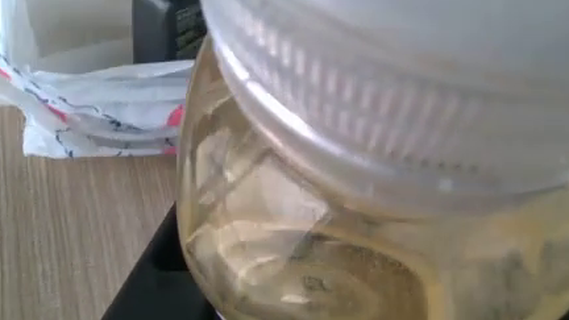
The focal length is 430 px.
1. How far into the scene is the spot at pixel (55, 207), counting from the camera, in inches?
Roughly 11.3 in
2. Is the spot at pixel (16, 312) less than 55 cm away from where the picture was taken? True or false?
True
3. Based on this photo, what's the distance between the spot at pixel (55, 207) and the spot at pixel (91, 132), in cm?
Roughly 5.4 cm
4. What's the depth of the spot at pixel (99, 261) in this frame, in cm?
Roughly 27.4 cm
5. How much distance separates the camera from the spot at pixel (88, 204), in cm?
Roughly 29.3 cm
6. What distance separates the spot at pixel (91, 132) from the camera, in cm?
Roughly 28.9 cm
